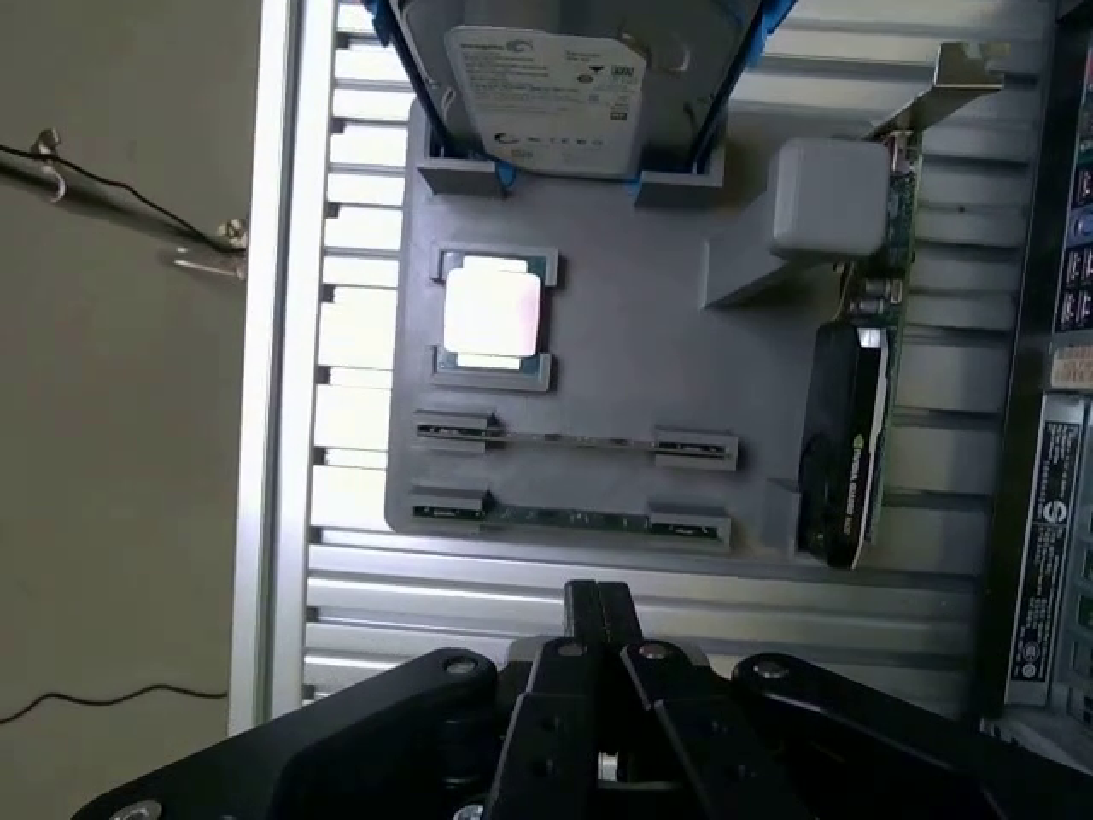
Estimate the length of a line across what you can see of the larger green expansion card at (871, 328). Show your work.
Physical span ≈ 17.9 cm
Opposite edges: (808, 549), (953, 42)
Span in pixels = √((953 - 808)² + (549 - 42)²) = 527 px
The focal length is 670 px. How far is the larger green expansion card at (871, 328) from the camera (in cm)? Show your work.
Depth = focal length × physical span / span in pixels = 670 × 17.9 / 527 = 22.8 cm
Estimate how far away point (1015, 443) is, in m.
0.300
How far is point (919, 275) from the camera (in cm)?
31.9
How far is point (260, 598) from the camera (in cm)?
33.5
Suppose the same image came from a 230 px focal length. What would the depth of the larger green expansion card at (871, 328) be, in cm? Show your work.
Depth = focal length × physical span / span in pixels = 230 × 17.9 / 527 = 7.8 cm
